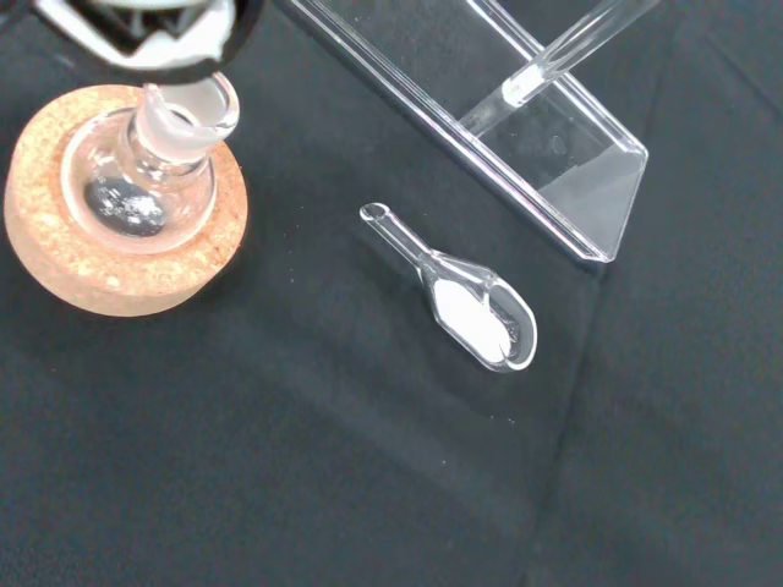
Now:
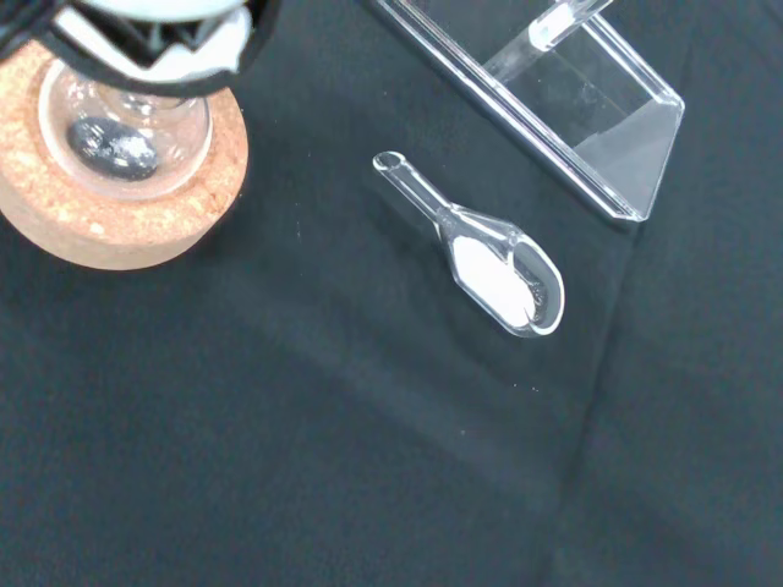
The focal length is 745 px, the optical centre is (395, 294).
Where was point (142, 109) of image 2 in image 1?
[154, 175]
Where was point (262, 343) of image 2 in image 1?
[258, 381]
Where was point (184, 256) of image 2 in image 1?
[187, 302]
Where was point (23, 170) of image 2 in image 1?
[47, 230]
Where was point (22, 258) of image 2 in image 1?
[42, 307]
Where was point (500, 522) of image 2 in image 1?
[479, 546]
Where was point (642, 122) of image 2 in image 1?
[609, 170]
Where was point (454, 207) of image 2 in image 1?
[434, 253]
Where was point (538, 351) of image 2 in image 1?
[514, 385]
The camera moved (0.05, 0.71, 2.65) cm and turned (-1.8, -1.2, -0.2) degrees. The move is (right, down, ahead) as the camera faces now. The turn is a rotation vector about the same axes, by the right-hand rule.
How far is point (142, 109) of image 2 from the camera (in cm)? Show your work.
In image 1: (154, 175)
Lens distortion: small
Without the rotation = (154, 175) rotated by (1.8, 1.2, 0.2) degrees = (170, 151)
Parallax in y = 151 - 109 = 42 px
Pixels from centre = 151 - 294 = -143 px
Depth = (focal length * move down - pixels from centre * move ahead) / parallax = (745 * 0.71 - (-143) * 2.65) / 42 = (528.95 - (-378.95)) / 42 = 907.9 / 42 = 21.6 cm
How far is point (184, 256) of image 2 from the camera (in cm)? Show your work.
In image 1: (187, 302)
Lens distortion: small
Without the rotation = (187, 302) rotated by (1.8, 1.2, 0.2) degrees = (204, 278)
Parallax in y = 278 - 256 = 22 px
Pixels from centre = 278 - 294 = -16 px
Depth = (focal length * move down - pixels from centre * move ahead) / parallax = (745 * 0.71 - (-16) * 2.65) / 22 = (528.95 - (-42.4)) / 22 = 571.35 / 22 = 26.0 cm
